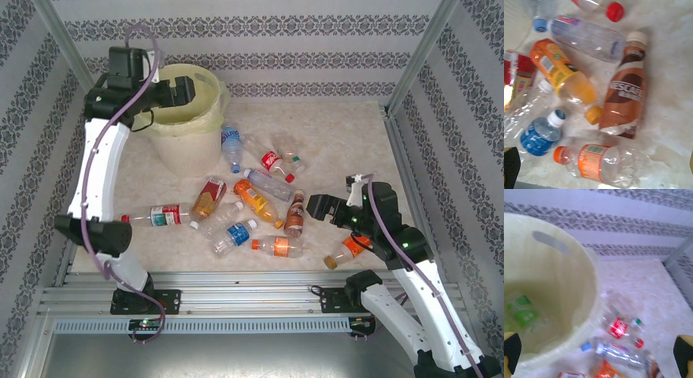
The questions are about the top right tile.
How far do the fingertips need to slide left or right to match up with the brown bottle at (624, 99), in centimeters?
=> right by 2.7 cm
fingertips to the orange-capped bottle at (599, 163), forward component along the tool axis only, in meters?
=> approx. 0.105 m
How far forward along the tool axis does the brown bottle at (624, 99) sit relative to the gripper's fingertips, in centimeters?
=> approx. 14.1 cm
